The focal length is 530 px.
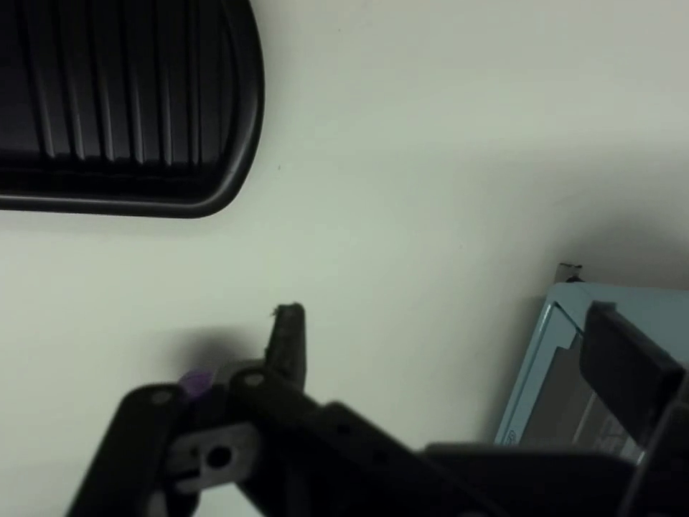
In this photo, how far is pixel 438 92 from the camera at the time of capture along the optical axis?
0.331 metres

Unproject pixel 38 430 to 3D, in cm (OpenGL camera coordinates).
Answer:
(-24.2, -13.6, -41.4)

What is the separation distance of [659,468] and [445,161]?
0.289 meters

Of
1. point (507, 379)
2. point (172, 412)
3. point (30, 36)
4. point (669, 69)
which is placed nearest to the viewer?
point (172, 412)

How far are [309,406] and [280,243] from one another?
0.271 metres

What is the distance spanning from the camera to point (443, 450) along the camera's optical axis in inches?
3.90

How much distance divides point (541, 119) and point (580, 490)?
0.306m

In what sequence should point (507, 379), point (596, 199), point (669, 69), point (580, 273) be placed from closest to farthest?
point (669, 69) < point (596, 199) < point (580, 273) < point (507, 379)

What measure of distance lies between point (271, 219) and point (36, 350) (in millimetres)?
199

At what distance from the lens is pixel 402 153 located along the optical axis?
34.7 cm

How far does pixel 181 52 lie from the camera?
0.304m

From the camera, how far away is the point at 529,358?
397mm

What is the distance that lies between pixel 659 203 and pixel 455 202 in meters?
0.156

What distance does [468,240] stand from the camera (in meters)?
0.385

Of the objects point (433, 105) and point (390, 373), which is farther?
point (390, 373)

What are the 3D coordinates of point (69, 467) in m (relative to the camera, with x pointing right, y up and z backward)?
(-0.230, -0.175, -0.437)

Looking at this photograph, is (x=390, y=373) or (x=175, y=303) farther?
(x=390, y=373)

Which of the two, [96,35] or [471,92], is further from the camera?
[471,92]

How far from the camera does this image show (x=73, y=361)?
0.389 meters

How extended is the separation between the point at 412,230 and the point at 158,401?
0.287 metres

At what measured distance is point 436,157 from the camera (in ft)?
1.154

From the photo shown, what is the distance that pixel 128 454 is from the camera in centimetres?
9.2

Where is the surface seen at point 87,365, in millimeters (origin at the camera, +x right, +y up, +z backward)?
(-193, -80, -393)
